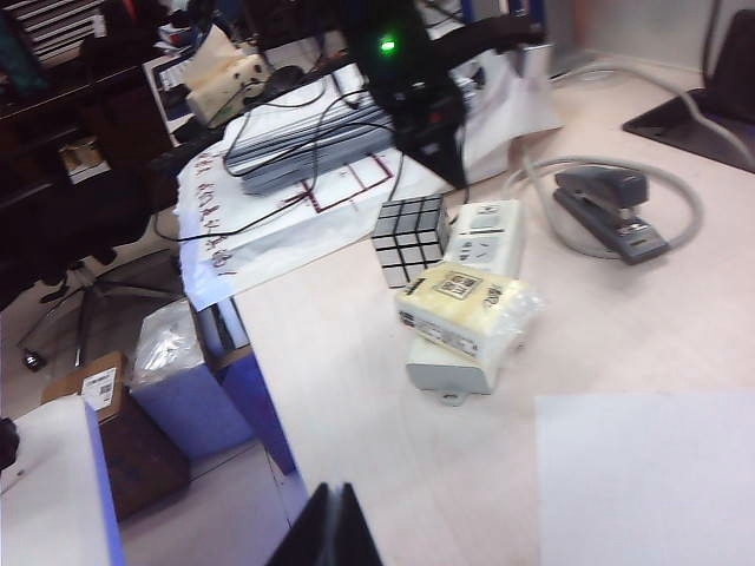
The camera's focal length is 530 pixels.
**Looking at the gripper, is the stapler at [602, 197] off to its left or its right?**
Right.

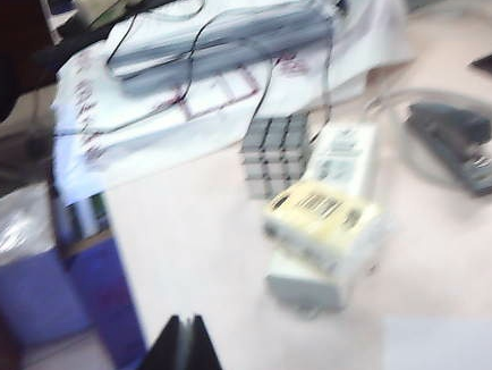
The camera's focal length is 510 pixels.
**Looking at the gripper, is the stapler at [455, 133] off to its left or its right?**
Right.

